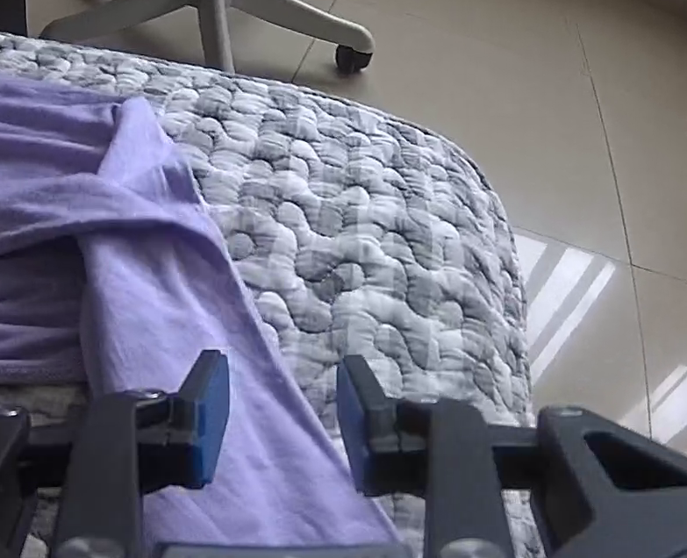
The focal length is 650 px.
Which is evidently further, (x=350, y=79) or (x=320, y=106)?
(x=350, y=79)

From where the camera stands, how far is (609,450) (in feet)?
0.268

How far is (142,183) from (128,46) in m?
0.894

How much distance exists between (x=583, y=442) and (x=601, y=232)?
98.1 centimetres

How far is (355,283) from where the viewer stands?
256 millimetres

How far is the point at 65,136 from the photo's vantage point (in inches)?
10.40

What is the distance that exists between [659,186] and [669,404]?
496mm

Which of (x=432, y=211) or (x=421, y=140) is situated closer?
(x=432, y=211)

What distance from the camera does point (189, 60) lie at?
1019mm

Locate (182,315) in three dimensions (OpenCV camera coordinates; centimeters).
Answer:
(-4.8, 1.1, 19.4)

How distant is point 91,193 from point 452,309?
0.148 metres

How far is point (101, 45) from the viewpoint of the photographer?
38.85 inches

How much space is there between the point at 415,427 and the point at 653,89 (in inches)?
61.06

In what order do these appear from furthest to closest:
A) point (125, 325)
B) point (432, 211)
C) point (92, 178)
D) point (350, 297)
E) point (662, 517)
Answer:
1. point (432, 211)
2. point (350, 297)
3. point (92, 178)
4. point (125, 325)
5. point (662, 517)

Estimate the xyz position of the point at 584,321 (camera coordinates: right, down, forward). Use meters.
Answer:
(0.327, 0.062, 0.844)

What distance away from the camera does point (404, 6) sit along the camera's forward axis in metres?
1.357

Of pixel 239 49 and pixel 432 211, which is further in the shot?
pixel 239 49

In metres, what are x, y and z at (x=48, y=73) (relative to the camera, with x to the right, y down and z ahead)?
(-0.155, -0.107, 0.307)

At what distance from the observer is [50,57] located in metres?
0.318

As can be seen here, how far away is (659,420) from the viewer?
754 mm

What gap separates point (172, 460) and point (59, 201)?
15.4cm

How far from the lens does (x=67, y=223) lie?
0.205m

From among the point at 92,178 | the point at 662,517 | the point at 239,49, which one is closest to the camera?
the point at 662,517
